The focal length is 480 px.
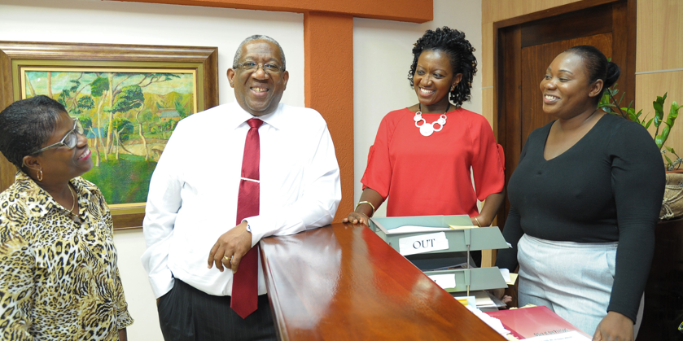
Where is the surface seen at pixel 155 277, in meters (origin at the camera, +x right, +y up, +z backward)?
(-0.63, -0.36, -1.62)

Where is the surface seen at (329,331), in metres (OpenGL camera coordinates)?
(-0.02, -0.24, -0.72)

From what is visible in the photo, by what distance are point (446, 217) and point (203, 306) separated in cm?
84

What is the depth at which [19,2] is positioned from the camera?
2836 millimetres

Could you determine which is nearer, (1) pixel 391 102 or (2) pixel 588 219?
(2) pixel 588 219

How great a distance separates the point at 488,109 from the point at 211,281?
314 centimetres

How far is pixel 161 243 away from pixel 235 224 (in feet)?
1.10

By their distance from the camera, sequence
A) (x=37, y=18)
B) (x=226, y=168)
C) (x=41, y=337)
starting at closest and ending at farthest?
1. (x=41, y=337)
2. (x=226, y=168)
3. (x=37, y=18)

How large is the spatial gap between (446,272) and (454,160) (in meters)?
0.80

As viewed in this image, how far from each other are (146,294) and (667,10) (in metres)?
3.62

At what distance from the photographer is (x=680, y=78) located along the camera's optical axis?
108 inches

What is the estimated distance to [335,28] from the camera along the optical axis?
351 centimetres

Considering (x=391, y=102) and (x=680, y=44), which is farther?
(x=391, y=102)

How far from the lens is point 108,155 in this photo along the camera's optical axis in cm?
309

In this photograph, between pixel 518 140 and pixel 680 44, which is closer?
pixel 680 44

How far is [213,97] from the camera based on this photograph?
327 cm

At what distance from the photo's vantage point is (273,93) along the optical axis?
165 centimetres

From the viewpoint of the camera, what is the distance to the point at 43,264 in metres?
1.27

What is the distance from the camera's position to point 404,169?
6.99 feet

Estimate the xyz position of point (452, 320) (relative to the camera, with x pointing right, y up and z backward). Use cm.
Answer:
(18, -24, -77)

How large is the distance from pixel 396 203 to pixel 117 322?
120cm

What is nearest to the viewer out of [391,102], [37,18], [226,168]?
[226,168]

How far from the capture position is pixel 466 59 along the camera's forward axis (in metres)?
2.22
